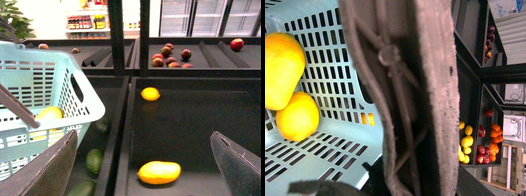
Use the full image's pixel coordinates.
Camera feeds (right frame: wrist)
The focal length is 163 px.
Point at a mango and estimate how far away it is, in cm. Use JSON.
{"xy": [281, 70], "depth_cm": 21.9}
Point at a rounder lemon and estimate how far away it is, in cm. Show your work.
Location: (297, 117)
Endpoints: (286, 107), (314, 132)
Size in pixels = sqrt((314 - 286)^2 + (132 - 107)^2) = 38 px
Actual size ≈ 6.0 cm
Depth = focal length * actual size / size in pixels = 163 * 6.0 / 38 = 25.7 cm
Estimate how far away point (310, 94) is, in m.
0.29
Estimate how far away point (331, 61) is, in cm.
25.8
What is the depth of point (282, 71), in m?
0.22
